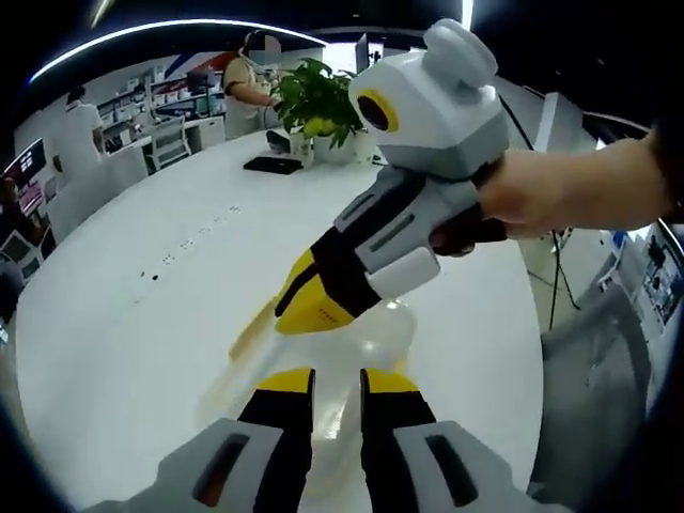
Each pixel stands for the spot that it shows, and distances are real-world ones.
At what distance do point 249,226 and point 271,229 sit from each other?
0.04m

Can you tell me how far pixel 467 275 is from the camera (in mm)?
326

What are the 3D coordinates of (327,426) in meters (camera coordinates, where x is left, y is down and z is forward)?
(0.010, 0.145, 0.165)

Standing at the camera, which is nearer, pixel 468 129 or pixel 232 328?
pixel 468 129

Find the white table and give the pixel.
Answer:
(140,341)

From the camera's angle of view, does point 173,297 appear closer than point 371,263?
No

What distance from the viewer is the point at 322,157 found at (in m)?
0.62

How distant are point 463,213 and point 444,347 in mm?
199

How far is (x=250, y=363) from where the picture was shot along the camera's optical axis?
7.96 inches

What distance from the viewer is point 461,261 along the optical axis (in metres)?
0.35

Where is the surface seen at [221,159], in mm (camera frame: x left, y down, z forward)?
(410, -368, 659)

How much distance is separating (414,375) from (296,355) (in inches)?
4.88

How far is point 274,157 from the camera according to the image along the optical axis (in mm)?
616

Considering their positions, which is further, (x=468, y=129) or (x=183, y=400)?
(x=183, y=400)

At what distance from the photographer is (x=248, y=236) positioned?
1.144ft

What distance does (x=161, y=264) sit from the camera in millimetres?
285

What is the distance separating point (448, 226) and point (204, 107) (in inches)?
182.33

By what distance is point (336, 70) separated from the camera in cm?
48.1
